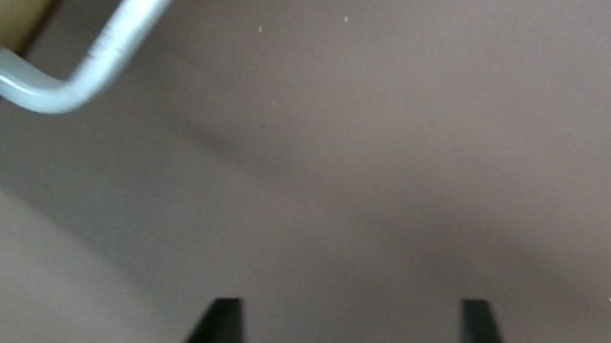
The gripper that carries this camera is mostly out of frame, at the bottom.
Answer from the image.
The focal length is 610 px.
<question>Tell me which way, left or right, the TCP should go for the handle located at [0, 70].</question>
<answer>The lateral correction needed for the handle located at [0, 70] is to the left.</answer>
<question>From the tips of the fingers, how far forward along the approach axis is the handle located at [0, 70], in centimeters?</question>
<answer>The handle located at [0, 70] lies ahead of the gripper tips, along the gripper axis, by 2.0 cm.</answer>
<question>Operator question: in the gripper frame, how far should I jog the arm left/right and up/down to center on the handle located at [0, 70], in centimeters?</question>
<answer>The alignment correction needed for the handle located at [0, 70] in the gripper's frame is 10.4 cm left and 7.2 cm up.</answer>
